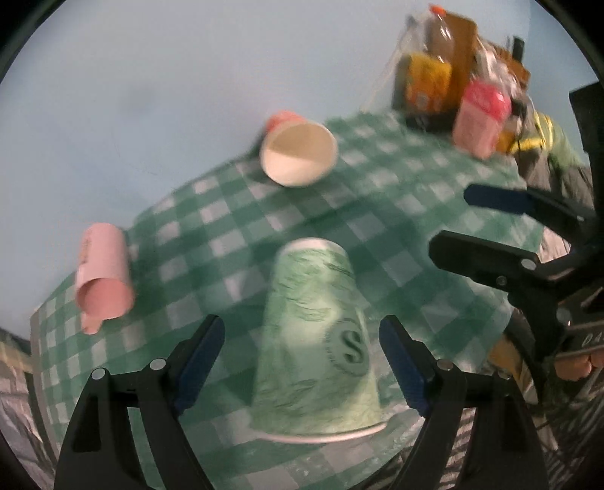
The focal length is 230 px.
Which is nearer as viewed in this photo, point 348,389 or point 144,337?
point 348,389

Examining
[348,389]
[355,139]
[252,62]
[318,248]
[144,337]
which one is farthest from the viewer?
[355,139]

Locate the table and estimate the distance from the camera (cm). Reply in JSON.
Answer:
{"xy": [378, 211], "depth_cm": 25.2}

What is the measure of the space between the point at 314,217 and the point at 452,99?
42.5 cm

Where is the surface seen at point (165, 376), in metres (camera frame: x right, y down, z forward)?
(-0.047, 0.043, 0.063)

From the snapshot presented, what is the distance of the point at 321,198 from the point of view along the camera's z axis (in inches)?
10.53

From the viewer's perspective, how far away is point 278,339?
0.403 feet

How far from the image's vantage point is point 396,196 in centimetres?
26.3

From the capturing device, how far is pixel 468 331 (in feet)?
0.56

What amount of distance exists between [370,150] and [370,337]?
0.885 ft

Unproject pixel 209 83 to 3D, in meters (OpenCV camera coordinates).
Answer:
(-0.111, -0.209, 0.211)

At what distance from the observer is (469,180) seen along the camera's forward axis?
0.906ft

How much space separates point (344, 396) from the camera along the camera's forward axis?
0.10 m

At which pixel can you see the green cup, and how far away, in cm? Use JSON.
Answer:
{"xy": [317, 339], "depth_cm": 11.5}

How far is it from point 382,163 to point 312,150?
10.2 cm

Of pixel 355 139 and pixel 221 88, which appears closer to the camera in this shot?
pixel 221 88

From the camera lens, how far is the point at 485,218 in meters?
0.24

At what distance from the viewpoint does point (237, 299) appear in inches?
8.18

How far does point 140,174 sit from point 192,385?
29.0cm
